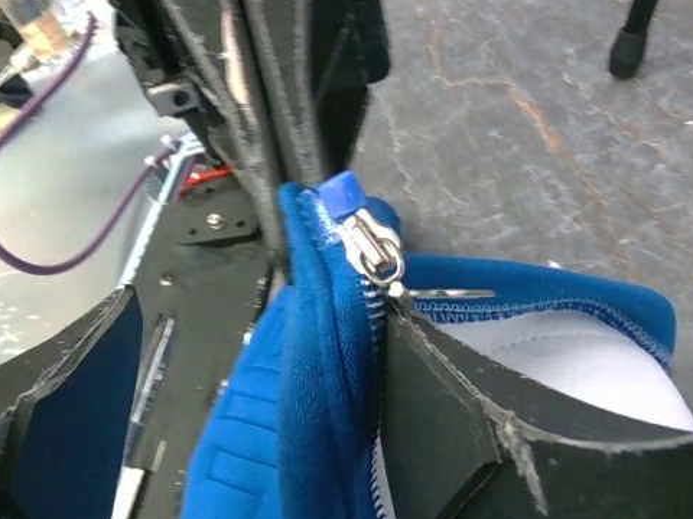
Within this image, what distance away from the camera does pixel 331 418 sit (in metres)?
0.122

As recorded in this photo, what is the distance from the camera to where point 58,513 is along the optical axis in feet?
0.274

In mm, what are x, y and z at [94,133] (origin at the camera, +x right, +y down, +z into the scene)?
(-262, -131, 615)

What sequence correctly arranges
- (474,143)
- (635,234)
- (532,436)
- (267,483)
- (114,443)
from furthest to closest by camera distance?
(474,143) → (635,234) → (267,483) → (114,443) → (532,436)

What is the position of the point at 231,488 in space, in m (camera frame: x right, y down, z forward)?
(-0.051, 0.100, 0.274)

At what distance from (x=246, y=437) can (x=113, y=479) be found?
0.542ft

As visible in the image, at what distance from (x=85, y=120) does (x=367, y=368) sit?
616 mm

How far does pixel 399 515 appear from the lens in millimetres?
117

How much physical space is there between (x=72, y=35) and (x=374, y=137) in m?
0.575

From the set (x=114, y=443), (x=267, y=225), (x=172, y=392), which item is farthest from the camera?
(x=172, y=392)

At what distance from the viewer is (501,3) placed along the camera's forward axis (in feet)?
1.556

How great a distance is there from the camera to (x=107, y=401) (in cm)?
10.9

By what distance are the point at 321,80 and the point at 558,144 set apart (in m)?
0.256

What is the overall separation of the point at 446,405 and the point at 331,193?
0.057 m

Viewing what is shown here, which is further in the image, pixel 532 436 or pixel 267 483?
pixel 267 483

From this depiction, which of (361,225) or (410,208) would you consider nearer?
(361,225)

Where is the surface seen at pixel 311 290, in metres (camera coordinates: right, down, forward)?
(-0.007, 0.006, 0.126)

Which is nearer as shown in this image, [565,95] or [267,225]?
[267,225]

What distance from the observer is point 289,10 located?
13.8 centimetres

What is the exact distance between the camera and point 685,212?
31.3cm

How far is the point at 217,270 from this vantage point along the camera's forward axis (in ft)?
1.339

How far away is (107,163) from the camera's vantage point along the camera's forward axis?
0.565 metres

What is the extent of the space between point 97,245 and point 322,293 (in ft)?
1.271
